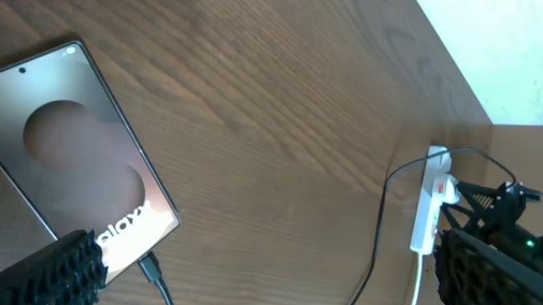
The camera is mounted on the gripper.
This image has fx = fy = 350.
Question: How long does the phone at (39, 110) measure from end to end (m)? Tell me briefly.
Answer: Judging from the image, the phone at (39, 110) is about 0.158 meters long.

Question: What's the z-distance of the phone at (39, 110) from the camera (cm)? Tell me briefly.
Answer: The phone at (39, 110) is at a depth of 21.4 centimeters.

